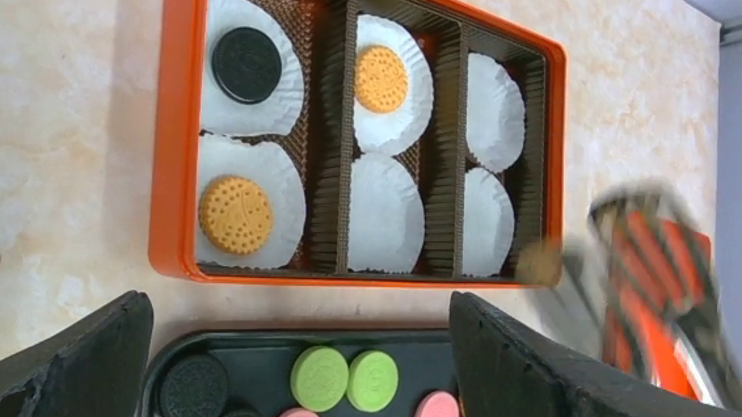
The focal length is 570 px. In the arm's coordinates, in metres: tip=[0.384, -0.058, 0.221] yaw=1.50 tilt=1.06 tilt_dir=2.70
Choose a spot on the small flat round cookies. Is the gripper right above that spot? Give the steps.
Small flat round cookies: at (320, 378)
Where the gripper would land: (104, 290)
Gap right in the picture: about 0.145 m
Gap up in the picture: about -0.061 m
Picture right, in the arm's axes = (cos(yaw), sin(yaw)) = (cos(1.50), sin(1.50)) = (0.071, 0.997)
Picture up, in the arm's axes = (-sin(yaw), cos(yaw)) = (-0.997, 0.071)
Move = gap right * picture right + gap up * picture up = 0.145 * (0.071, 0.997) + (-0.061) * (-0.997, 0.071) = (0.071, 0.140) m
Target = tip + move = (0.384, -0.058) + (0.071, 0.140) = (0.455, 0.082) m
Distance to move = sqrt(0.071^2 + 0.140^2) = 0.157 m
Lined up (within 0.02 m)? 0.157 >= 0.02, so no
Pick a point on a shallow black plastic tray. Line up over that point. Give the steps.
Shallow black plastic tray: at (256, 340)
Where the gripper would land: (104, 290)
Gap right in the picture: about 0.094 m
Gap up in the picture: about -0.032 m
Picture right, in the arm's axes = (cos(yaw), sin(yaw)) = (cos(1.50), sin(1.50)) = (0.071, 0.997)
Picture up, in the arm's axes = (-sin(yaw), cos(yaw)) = (-0.997, 0.071)
Move = gap right * picture right + gap up * picture up = 0.094 * (0.071, 0.997) + (-0.032) * (-0.997, 0.071) = (0.039, 0.091) m
Target = tip + move = (0.384, -0.058) + (0.039, 0.091) = (0.423, 0.033) m
Distance to move = sqrt(0.039^2 + 0.091^2) = 0.099 m
Already lined up (within 0.02 m)? 0.099 >= 0.02, so no
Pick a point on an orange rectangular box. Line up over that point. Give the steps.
Orange rectangular box: at (175, 114)
Where the gripper would land: (104, 290)
Gap right in the picture: about 0.026 m
Gap up in the picture: about 0.096 m
Picture right, in the arm's axes = (cos(yaw), sin(yaw)) = (cos(1.50), sin(1.50)) = (0.071, 0.997)
Picture up, in the arm's axes = (-sin(yaw), cos(yaw)) = (-0.997, 0.071)
Move = gap right * picture right + gap up * picture up = 0.026 * (0.071, 0.997) + 0.096 * (-0.997, 0.071) = (-0.094, 0.033) m
Target = tip + move = (0.384, -0.058) + (-0.094, 0.033) = (0.290, -0.025) m
Distance to move = sqrt((-0.094)^2 + 0.033^2) = 0.100 m
Already lined up (within 0.02 m)? 0.100 >= 0.02, so no
